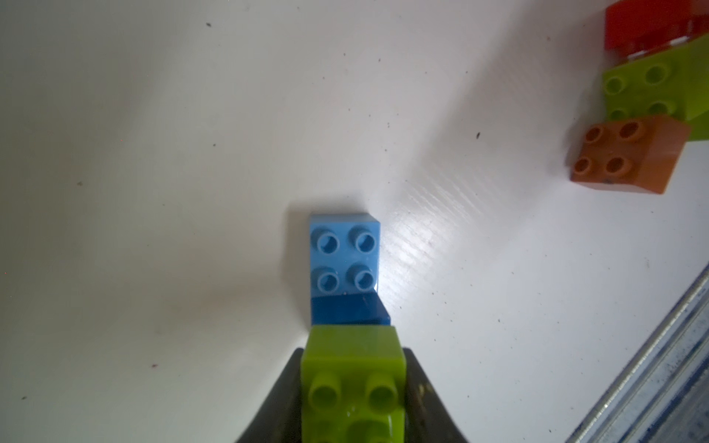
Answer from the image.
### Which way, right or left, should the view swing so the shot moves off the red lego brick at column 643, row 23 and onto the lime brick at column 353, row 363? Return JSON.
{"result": "left"}

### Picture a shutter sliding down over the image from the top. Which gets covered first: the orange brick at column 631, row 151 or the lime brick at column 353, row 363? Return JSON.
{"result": "the orange brick"}

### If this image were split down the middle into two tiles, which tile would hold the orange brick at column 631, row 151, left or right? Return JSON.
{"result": "right"}

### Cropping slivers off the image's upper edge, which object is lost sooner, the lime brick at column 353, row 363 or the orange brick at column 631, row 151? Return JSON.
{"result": "the orange brick"}

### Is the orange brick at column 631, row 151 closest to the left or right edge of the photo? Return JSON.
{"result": "right"}

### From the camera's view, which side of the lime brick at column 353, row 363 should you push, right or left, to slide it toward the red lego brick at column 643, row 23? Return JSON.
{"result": "left"}

